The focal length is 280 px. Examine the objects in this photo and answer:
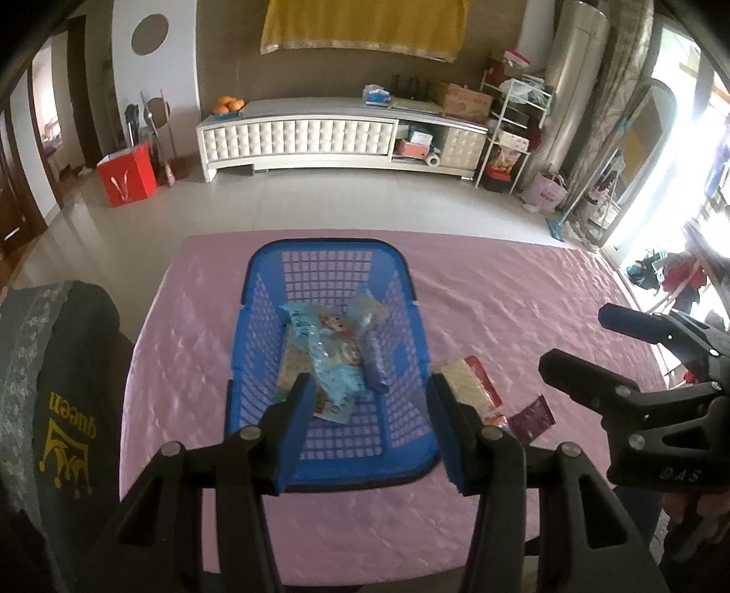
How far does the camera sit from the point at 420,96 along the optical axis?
4.571 ft

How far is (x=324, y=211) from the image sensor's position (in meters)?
1.283

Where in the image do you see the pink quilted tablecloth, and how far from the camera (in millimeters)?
(502, 297), 481 millimeters

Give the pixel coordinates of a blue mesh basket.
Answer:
(256, 292)

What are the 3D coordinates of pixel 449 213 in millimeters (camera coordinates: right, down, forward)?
(431, -493, 1409)

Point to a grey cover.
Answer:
(46,365)

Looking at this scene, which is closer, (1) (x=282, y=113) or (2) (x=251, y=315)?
(2) (x=251, y=315)

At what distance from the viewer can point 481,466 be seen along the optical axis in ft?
0.216

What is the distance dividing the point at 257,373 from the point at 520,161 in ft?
6.383

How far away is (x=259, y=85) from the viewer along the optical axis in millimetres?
1214

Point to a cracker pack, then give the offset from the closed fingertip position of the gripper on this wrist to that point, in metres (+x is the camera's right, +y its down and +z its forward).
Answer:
[466,383], offset (0.131, 0.071, 0.220)

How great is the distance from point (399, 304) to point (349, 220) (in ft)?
3.433

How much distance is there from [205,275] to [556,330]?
2.136 feet

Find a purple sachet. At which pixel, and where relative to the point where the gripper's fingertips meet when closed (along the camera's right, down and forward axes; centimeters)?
(532, 418), offset (24.2, 13.2, 20.9)

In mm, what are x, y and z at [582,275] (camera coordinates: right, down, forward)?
(553, -78, 568)

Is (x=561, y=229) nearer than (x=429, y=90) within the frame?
No

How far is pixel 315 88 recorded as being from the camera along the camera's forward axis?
1.303 m

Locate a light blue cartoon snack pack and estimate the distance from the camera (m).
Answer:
[329, 361], 0.292 m

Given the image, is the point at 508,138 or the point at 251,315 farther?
the point at 508,138

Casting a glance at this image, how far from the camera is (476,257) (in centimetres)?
53.6

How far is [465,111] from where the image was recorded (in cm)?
129.3

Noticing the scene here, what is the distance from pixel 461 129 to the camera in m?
1.350

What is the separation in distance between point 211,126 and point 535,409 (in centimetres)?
173.3
